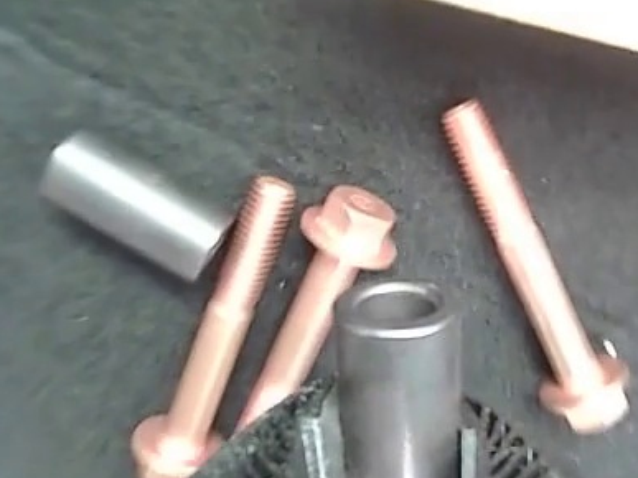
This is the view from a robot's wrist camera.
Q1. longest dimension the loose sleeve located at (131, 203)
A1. 3.8 centimeters

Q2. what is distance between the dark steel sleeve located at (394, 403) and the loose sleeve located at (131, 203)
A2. 7.4 centimeters

